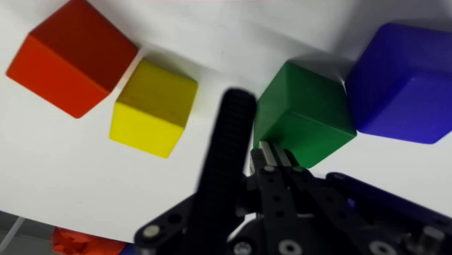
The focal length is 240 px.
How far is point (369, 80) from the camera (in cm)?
14.7
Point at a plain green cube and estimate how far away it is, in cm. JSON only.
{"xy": [307, 106], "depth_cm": 15.0}
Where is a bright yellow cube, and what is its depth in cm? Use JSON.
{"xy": [152, 109], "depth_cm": 16.9}
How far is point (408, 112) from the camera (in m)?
0.131
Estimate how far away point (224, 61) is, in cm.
18.4
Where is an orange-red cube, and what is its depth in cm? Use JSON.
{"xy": [70, 60], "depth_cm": 14.2}
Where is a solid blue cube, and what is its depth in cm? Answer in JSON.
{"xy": [405, 85], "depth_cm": 11.9}
